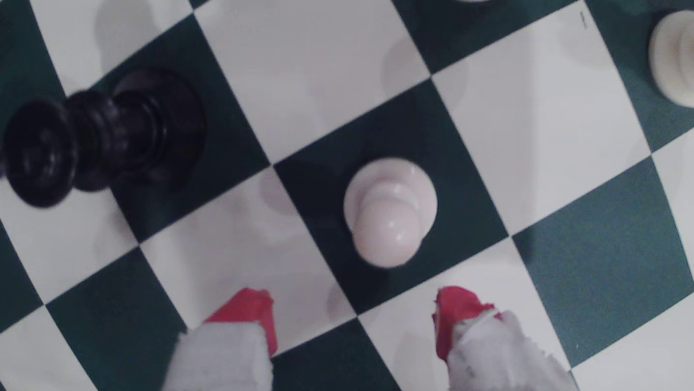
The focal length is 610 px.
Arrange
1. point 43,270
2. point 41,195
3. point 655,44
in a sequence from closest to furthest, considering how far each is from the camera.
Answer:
1. point 41,195
2. point 655,44
3. point 43,270

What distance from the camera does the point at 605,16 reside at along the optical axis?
0.110 metres

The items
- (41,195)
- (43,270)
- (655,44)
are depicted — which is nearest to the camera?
(41,195)

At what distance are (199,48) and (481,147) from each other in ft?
0.197

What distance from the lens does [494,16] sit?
0.112 metres

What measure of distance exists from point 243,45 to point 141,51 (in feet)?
0.076

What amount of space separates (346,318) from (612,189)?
6.2 cm

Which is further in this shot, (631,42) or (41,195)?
(631,42)

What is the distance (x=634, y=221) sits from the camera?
0.118m

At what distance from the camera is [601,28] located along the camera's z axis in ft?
0.363

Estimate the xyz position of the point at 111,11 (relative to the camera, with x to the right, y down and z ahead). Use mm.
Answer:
(-52, -40, 117)

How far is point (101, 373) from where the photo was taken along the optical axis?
134mm

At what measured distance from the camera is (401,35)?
114 mm

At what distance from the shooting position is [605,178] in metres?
0.116

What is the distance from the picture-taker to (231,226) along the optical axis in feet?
0.407

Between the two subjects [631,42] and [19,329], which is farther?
[19,329]

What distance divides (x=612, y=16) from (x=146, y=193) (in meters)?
0.105

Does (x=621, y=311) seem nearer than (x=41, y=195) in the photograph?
No

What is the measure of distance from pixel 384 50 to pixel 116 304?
3.25 inches

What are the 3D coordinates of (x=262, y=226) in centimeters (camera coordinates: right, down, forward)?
(-1.7, 0.6, 12.4)

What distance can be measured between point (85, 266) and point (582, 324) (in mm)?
114

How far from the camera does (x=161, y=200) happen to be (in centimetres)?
12.4

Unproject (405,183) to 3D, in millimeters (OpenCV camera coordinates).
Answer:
(11, -2, 112)
